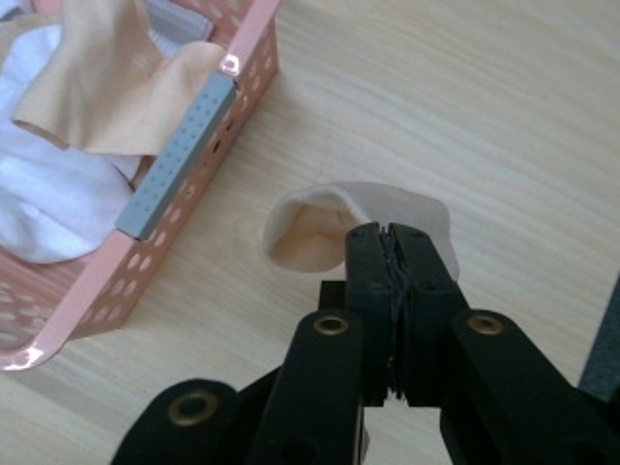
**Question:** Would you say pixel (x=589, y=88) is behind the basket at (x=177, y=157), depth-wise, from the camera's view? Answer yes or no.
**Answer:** Yes

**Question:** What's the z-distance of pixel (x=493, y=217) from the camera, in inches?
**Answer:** 10.1 in

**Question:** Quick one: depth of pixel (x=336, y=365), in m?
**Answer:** 0.062 m

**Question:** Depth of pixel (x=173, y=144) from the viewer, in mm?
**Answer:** 180 mm

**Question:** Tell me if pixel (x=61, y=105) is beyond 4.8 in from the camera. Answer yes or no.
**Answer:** Yes

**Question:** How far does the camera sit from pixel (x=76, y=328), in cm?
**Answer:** 17.1 cm

